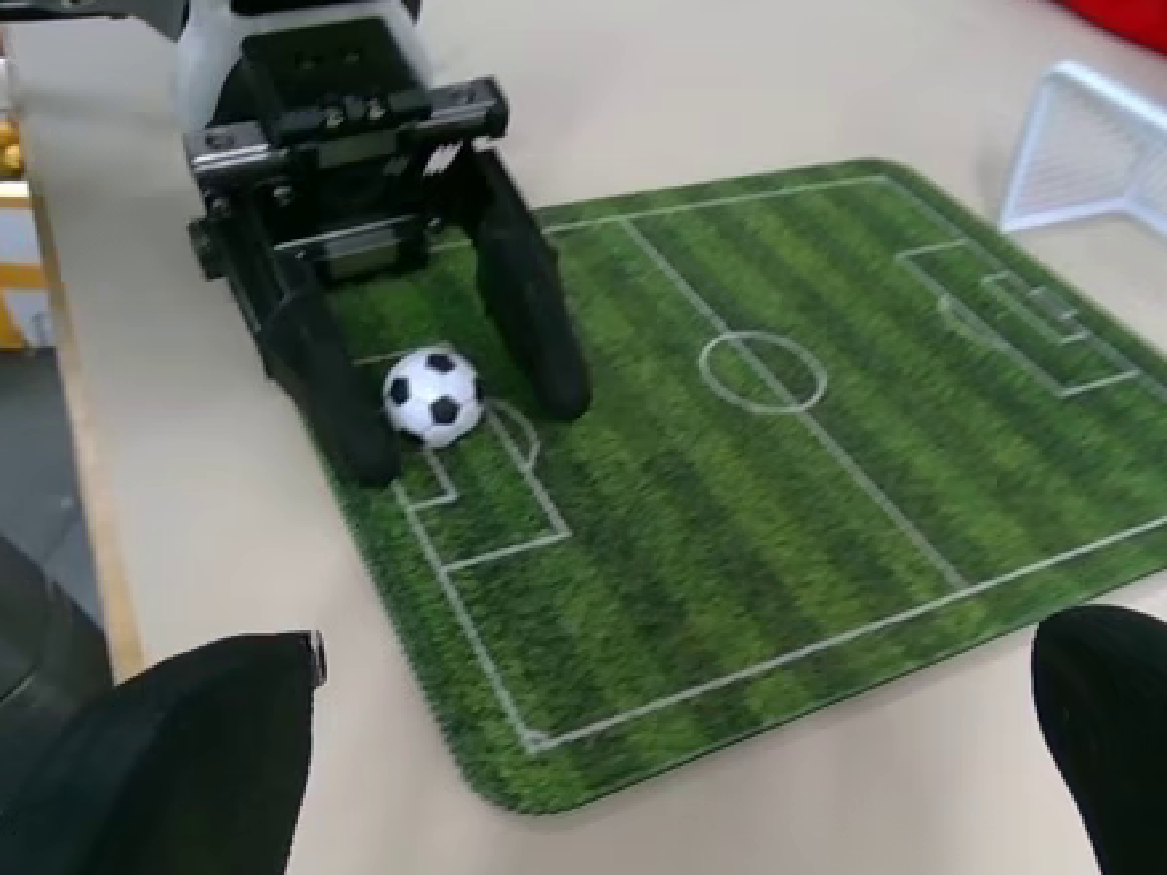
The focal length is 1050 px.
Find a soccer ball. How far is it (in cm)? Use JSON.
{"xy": [434, 394], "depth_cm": 24.6}
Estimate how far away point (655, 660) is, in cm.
21.3
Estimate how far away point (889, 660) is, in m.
0.22
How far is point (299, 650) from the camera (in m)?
0.10
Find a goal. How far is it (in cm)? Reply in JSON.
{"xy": [1109, 160], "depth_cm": 40.6}
